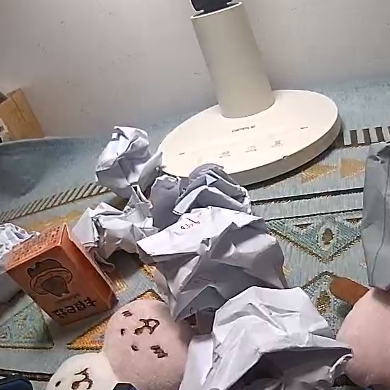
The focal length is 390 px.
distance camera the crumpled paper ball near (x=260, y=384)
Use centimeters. ~9.7 cm
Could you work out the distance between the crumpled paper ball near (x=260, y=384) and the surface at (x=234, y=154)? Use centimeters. ~20.4 cm
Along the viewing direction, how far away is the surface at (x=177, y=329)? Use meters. ~0.150 m
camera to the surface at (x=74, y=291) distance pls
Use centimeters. ~20.6 cm
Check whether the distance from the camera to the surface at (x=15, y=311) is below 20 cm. no
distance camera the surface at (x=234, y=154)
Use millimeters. ~283 mm
